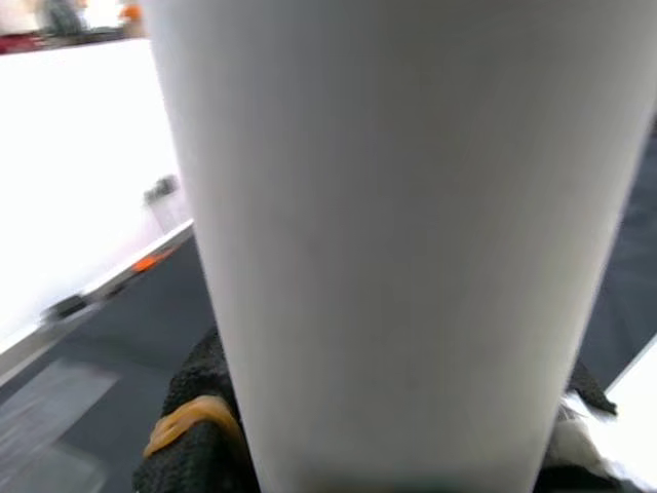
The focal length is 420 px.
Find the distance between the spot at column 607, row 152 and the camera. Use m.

Around 0.046 metres.

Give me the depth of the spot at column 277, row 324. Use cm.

Roughly 5.5 centimetres.

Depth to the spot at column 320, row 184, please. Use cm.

It's 4.5 centimetres away.

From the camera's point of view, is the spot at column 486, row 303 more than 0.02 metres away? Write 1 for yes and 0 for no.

1

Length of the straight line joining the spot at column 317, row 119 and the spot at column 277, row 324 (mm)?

That's roughly 27 millimetres.

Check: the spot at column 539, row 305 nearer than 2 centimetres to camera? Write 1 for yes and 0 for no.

0

